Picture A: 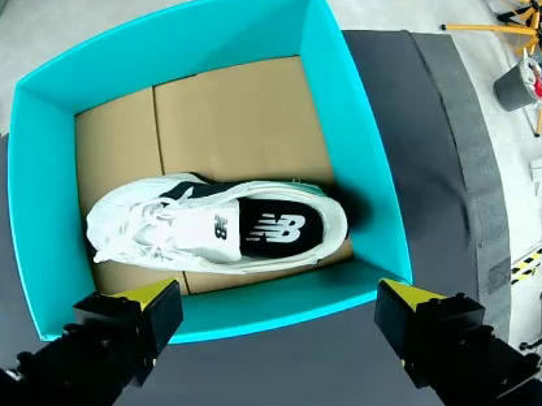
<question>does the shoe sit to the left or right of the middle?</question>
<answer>Left</answer>
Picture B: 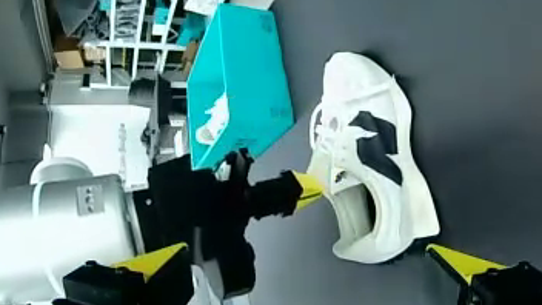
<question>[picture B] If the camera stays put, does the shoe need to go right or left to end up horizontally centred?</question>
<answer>Left</answer>
